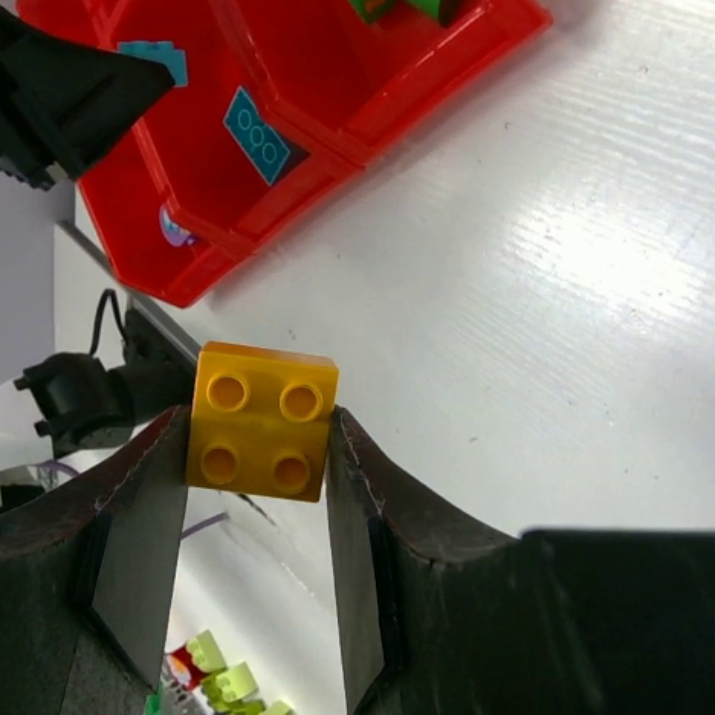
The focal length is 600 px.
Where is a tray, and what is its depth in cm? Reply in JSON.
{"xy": [420, 87], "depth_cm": 29.1}
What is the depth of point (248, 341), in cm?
51.9
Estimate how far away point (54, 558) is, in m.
0.062
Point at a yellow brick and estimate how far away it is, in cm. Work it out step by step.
Location: (262, 422)
Endpoints: (251, 493), (271, 350)
Size in the image = √((271 − 251)² + (493 − 350)²) = 144 px
Physical size ≈ 3.4 cm
Distance = focal length × physical size / size in the image = 600 × 3.4 / 144 = 14.2 cm
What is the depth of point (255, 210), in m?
0.398
